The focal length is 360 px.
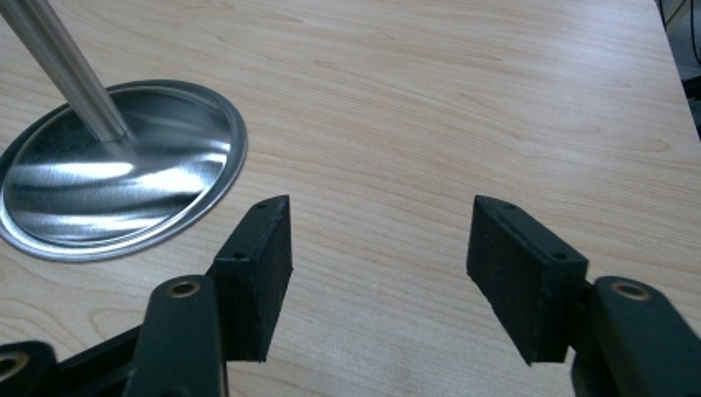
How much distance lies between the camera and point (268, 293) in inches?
3.13

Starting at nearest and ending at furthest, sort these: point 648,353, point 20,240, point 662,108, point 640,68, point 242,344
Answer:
point 648,353
point 242,344
point 20,240
point 662,108
point 640,68

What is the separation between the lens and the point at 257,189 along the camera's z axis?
0.209 m

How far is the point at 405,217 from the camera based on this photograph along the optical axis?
0.199m

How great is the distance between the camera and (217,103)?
24.7cm

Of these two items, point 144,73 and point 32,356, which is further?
point 144,73

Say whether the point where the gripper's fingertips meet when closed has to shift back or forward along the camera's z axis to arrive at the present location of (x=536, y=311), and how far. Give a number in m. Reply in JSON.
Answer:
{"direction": "back", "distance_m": 0.039}

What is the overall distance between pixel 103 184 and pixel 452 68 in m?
0.253

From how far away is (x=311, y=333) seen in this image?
16.2 cm

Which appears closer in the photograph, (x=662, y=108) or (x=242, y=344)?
(x=242, y=344)

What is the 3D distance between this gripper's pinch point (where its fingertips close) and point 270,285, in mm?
43

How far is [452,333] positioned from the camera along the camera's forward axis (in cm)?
16.3

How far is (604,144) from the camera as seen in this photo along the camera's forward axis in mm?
236

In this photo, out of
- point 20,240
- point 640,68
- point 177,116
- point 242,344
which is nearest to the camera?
point 242,344

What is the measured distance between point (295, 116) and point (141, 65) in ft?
0.450

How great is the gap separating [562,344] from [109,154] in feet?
0.763

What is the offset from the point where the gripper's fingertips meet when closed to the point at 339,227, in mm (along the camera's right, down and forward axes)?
(-14, 9, 82)

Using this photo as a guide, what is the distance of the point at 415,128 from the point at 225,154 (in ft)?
0.406

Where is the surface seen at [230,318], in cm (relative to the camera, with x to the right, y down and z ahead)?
(-2.4, 2.4, 7.2)

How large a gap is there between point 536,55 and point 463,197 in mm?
172

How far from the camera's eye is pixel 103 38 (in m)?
0.299

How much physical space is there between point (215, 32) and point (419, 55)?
0.175 meters

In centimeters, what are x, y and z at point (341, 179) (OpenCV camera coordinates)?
(-0.5, -1.1, 21.4)

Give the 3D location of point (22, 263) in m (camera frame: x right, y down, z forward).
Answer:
(-0.164, 0.033, 0.179)

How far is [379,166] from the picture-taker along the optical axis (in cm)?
22.1

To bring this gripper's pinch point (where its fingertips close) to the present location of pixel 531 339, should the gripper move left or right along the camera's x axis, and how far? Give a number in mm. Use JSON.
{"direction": "right", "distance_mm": 30}
